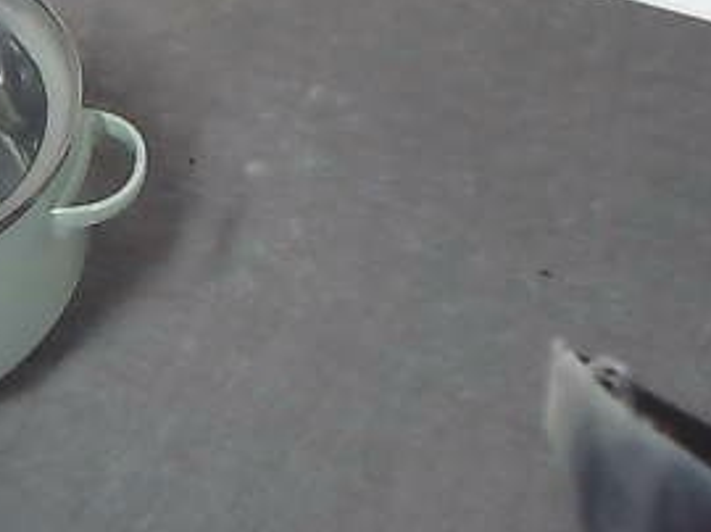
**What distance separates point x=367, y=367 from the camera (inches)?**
about 26.0 in

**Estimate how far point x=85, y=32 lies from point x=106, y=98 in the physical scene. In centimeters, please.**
about 6.3 cm

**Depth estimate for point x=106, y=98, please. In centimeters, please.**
about 74.5 cm

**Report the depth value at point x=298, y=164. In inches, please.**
about 29.1 in

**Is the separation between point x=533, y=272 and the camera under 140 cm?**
yep

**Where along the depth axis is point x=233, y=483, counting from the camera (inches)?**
about 23.8 in

